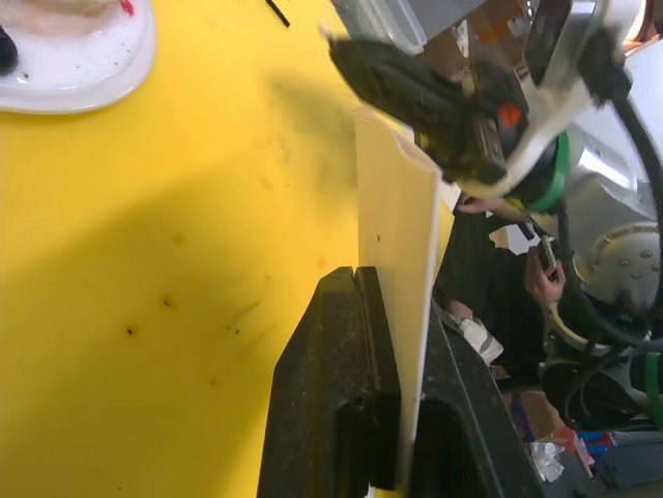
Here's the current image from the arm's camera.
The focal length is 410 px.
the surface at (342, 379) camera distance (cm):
6
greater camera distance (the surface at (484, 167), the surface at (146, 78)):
surface at (484, 167)
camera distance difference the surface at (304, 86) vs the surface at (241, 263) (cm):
11
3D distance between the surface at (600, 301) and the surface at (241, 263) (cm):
24
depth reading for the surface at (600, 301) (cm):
27
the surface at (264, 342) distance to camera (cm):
16
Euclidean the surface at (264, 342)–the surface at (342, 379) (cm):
10
